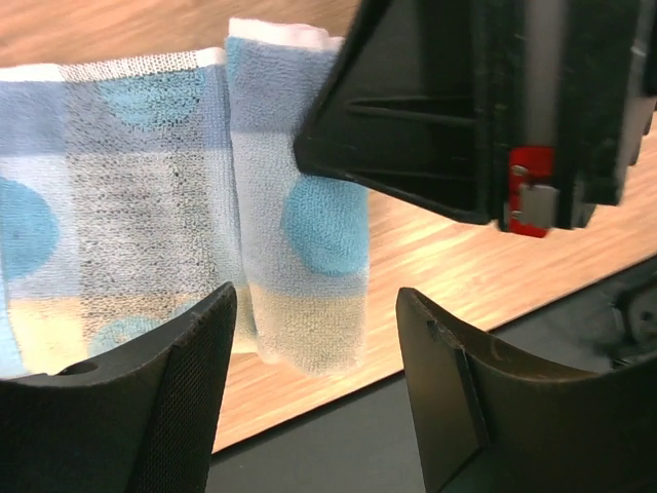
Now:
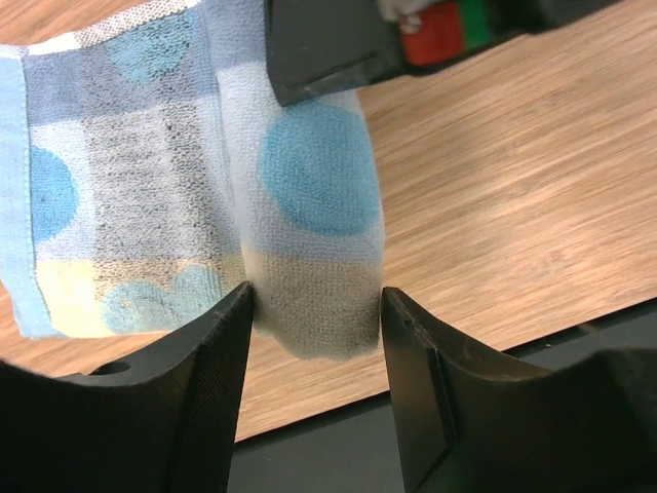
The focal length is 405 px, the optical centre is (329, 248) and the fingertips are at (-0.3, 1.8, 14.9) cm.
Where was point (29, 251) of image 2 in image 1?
[0, 290]
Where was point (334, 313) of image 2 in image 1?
[340, 339]
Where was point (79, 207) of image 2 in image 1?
[59, 243]
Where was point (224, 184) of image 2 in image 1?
[227, 227]
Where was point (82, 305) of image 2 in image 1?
[65, 343]
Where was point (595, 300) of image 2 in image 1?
[500, 312]
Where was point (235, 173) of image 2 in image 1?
[254, 225]
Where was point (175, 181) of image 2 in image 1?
[179, 223]
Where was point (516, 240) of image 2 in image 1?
[450, 269]
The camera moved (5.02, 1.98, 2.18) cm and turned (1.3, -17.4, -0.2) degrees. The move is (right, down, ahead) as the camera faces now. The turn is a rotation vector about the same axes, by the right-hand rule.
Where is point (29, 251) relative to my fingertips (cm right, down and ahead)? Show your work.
In image 1: (0, 290)
Lens distortion: small
With the camera's turn undone = (0, 290) rotated by (-1.3, 17.4, 0.2) degrees = (167, 291)
Parallax in x = 167 − 29 = 138 px
Pixels from centre = 167 − 329 = -162 px
Depth = (focal length × move right − pixels from centre × move ahead) / parallax = (405 × 5.02 − (-162) × 2.18) / 138 = (2033.1 − (-353.16)) / 138 = 2386.26 / 138 = 17.3 cm
Right of the camera ≈ -13.1 cm
Down from the camera ≈ 0.1 cm
Offset = (right, down, depth) − fingertips = (-13.1, 0.1, 17.3) − (-0.3, 1.8, 14.9) = (-12.8, -1.7, 2.4) cm
Would the fingertips close on that exact spot? no
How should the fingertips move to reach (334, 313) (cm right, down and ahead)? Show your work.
In image 1: (340, 339)
Lens distortion: small
With the camera's turn undone = (340, 339) rotated by (-1.3, 17.4, 0.2) degrees = (468, 355)
Parallax in x = 468 − 334 = 134 px
Pixels from centre = 468 − 329 = 139 px
Depth = (focal length × move right − pixels from centre × move ahead) / parallax = (405 × 5.02 − 139 × 2.18) / 134 = (2033.1 − 303.02) / 134 = 1730.08 / 134 = 12.9 cm
Right of the camera = (x − centre x) × depth / focal length = (334 − 329) × 12.9 / 405 = 0.2 cm
Down from the camera = (y − centre y) × depth / focal length = (313 − 248) × 12.9 / 405 = 2.1 cm
Offset = (right, down, depth) − fingertips = (0.2, 2.1, 12.9) − (-0.3, 1.8, 14.9) = (0.5, 0.3, -2.0) cm
Would the fingertips close on that exact spot? maybe
